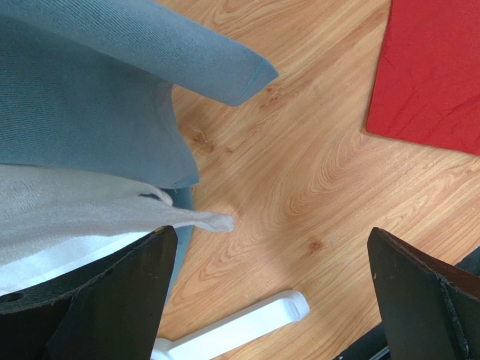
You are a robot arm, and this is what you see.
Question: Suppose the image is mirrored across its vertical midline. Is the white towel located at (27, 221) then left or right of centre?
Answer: right

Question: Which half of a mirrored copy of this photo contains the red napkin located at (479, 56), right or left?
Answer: left

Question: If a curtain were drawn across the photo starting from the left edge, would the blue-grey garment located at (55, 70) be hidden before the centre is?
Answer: yes

